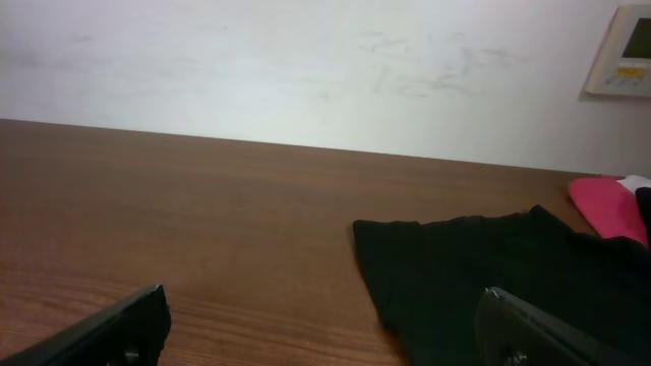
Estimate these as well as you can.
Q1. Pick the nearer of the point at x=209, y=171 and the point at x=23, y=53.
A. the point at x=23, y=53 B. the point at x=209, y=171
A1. B

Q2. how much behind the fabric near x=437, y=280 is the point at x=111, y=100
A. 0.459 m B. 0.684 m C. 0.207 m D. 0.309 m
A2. D

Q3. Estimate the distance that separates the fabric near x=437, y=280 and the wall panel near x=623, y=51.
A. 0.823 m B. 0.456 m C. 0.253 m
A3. B

